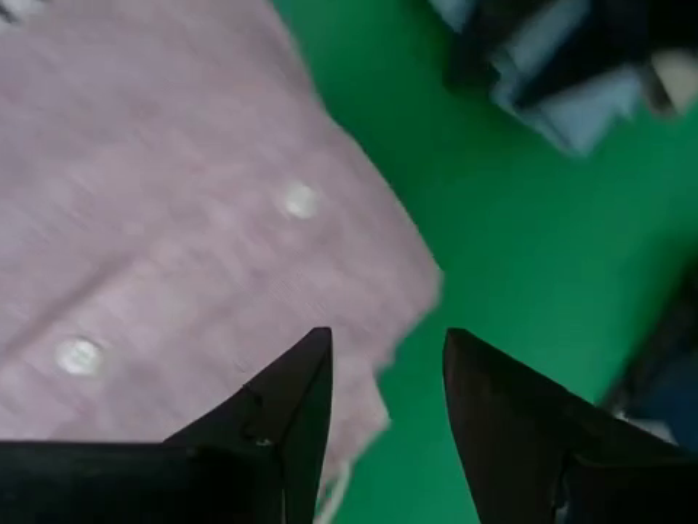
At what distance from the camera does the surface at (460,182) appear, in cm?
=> Roughly 29.0 cm from the viewpoint.
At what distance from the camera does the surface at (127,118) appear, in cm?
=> Roughly 23.7 cm from the viewpoint.
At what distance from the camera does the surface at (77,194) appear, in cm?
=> Roughly 23.3 cm from the viewpoint.
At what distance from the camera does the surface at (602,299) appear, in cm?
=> Roughly 32.5 cm from the viewpoint.
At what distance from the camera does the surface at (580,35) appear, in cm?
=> Roughly 20.2 cm from the viewpoint.
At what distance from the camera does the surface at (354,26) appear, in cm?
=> Roughly 26.6 cm from the viewpoint.
